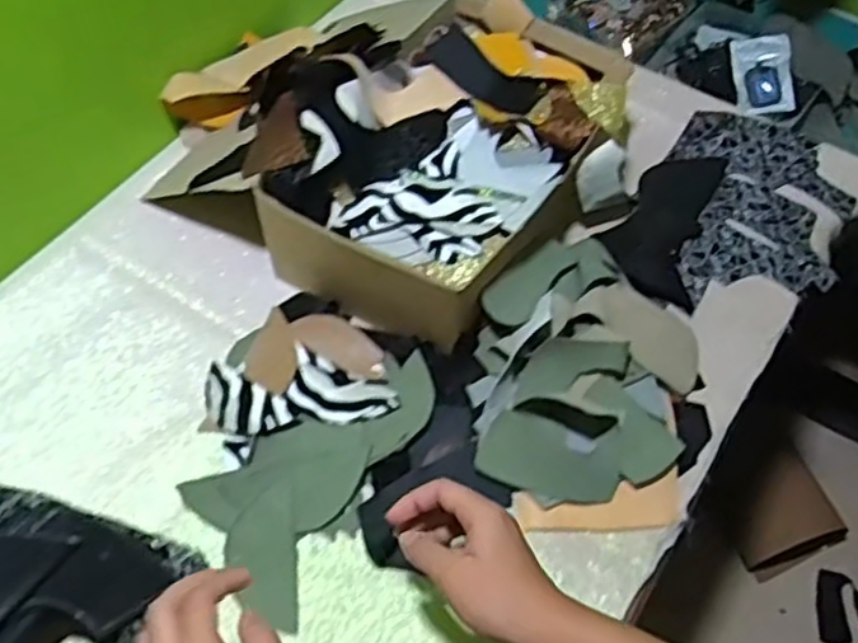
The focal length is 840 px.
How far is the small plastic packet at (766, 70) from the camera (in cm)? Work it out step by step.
Endpoints: (763, 35), (763, 115)
Real size: about 10.0 cm
Apparent size = 115 - 35 = 80 px
Depth = focal length * real size / apparent size = 840 * 10.0 / 80 = 105.0 cm
